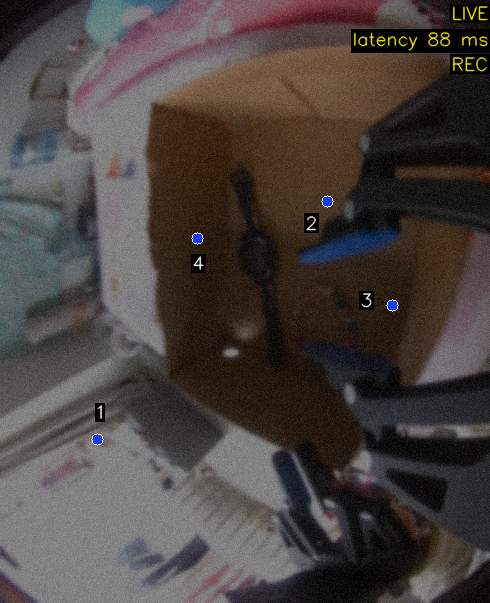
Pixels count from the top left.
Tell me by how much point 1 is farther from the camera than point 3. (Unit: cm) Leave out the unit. 110.8
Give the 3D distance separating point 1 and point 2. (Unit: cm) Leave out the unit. 206.3
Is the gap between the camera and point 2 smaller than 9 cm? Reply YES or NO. NO
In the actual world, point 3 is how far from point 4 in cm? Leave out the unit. 21.9
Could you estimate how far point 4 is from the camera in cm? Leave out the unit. 24.5
